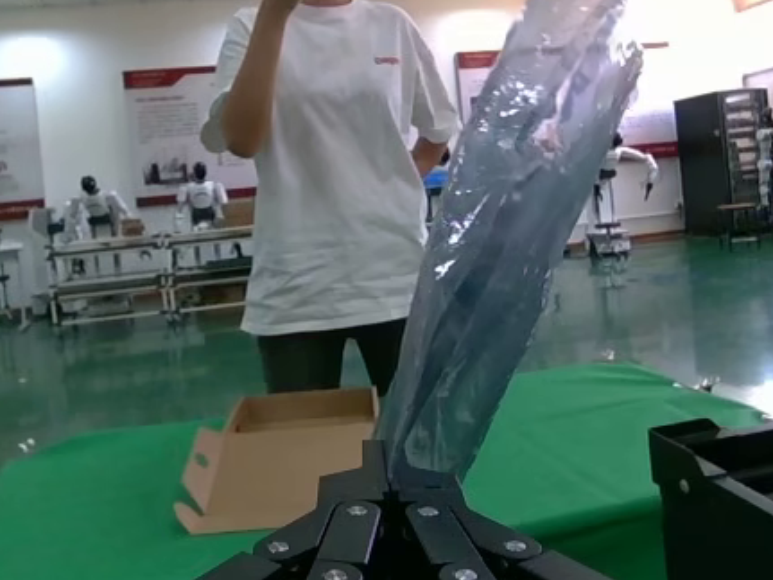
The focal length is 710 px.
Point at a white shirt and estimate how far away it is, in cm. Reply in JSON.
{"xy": [339, 202], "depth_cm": 134.3}
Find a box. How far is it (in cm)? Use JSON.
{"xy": [251, 471], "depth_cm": 99.5}
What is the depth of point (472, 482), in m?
0.950
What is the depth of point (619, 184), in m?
8.834
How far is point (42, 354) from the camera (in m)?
6.175
